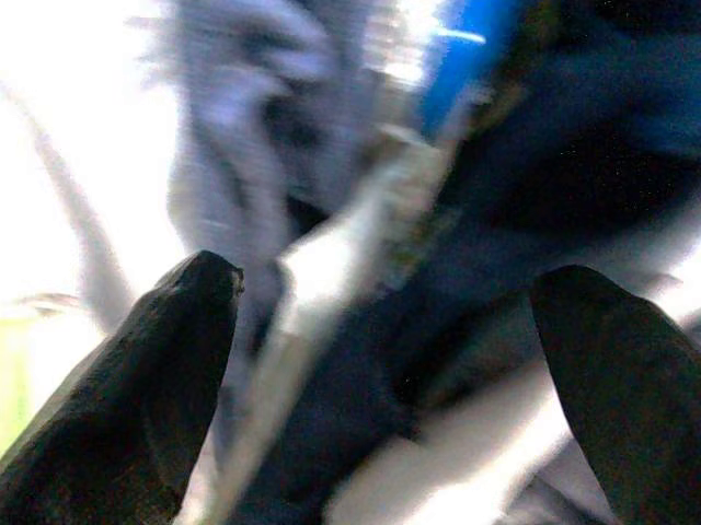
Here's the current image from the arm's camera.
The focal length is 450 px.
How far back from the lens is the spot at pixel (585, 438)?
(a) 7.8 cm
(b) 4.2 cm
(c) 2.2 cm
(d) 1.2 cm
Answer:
a
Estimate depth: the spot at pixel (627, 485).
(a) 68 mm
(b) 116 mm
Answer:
a
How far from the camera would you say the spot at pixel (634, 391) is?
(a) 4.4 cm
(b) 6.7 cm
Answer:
b
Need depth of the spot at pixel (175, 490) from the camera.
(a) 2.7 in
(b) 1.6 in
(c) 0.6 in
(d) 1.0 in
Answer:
a
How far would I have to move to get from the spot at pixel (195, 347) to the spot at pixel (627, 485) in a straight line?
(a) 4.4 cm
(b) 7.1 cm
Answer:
b
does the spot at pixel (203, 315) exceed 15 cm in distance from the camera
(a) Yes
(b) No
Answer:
b
